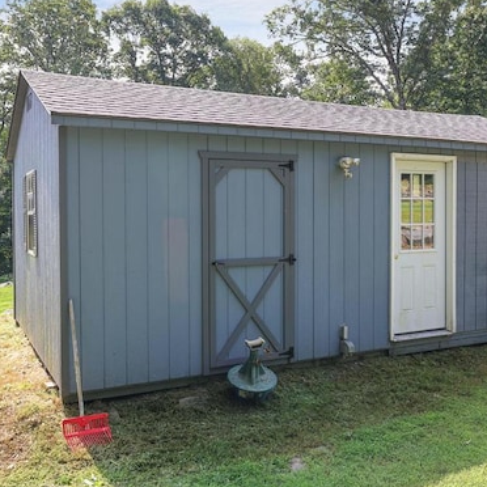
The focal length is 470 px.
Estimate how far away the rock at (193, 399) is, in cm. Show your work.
Endpoints: (179, 407), (208, 393)
Real size ≈ 26.7 cm
Apparent size = √((208 - 179)² + (407 - 393)²) = 32 px
Distance from the camera = focal length × real size / apparent size = 470 × 26.7 / 32 = 392.2 cm
